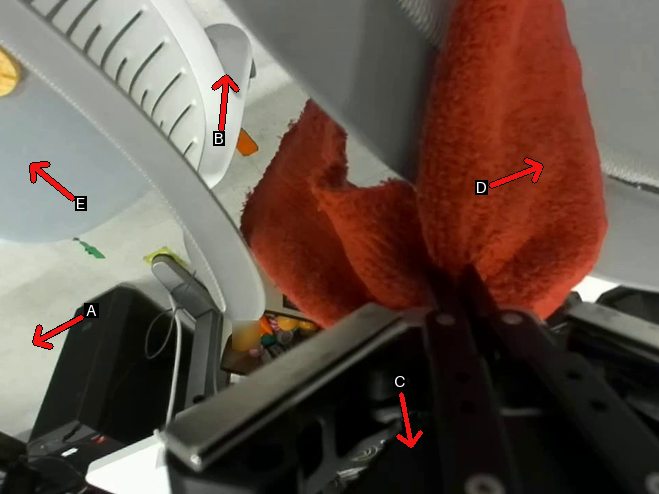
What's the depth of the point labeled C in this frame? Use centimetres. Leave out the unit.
8.8
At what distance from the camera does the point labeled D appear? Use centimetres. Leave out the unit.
16.1
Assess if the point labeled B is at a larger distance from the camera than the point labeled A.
no
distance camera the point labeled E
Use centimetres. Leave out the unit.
75.6
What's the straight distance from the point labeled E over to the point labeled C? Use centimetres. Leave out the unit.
81.4
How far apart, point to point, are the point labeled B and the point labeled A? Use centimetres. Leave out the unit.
141.3
